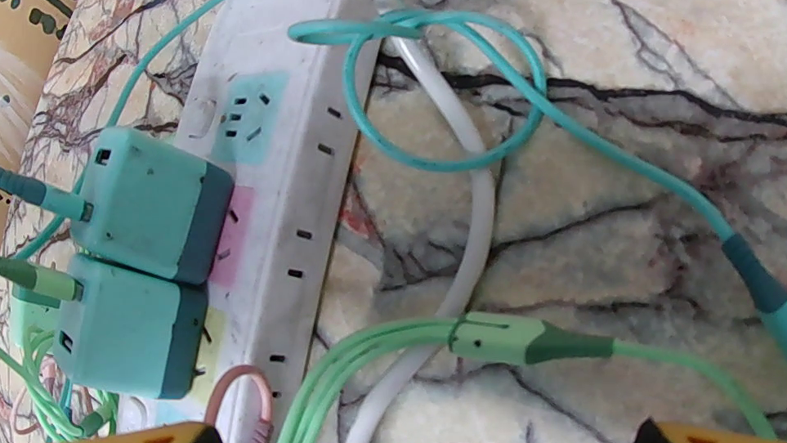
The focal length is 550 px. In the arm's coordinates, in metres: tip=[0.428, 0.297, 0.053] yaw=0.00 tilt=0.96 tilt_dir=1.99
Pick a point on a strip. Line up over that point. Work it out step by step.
Strip: pixel (289, 159)
Where the gripper would land: (544, 394)
Error right in the image: about -0.071 m
Error up in the image: about 0.072 m
Image right, in the arm's axes = (cos(yaw), sin(yaw)) = (cos(0.00), sin(0.00)) = (1.000, 0.000)
Image up, in the arm's axes = (-sin(yaw), cos(yaw)) = (0.000, 1.000)
Move = error right * image right + error up * image up = -0.071 * (1.000, 0.000) + 0.072 * (0.000, 1.000) = (-0.071, 0.072) m
Target = tip + move = (0.428, 0.297) + (-0.071, 0.072) = (0.357, 0.369) m
Distance to move = sqrt((-0.071)^2 + 0.072^2) = 0.101 m
Lined up before moving (within 0.02 m)? 0.101 >= 0.02, so no
